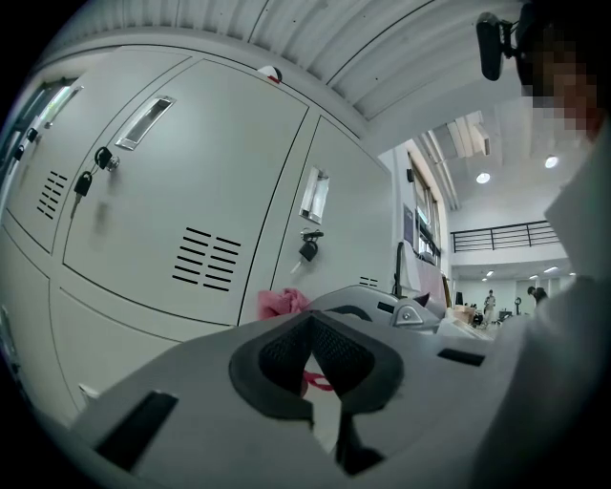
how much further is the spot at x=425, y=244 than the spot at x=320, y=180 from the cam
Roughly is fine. 2335 mm
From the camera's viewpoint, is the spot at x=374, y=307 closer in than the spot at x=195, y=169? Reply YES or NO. YES
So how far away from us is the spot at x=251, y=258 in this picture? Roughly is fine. 172 mm
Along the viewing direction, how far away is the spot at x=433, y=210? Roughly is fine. 3451 mm
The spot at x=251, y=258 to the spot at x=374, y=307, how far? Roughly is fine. 147 mm
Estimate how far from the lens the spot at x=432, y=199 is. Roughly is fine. 3505 mm
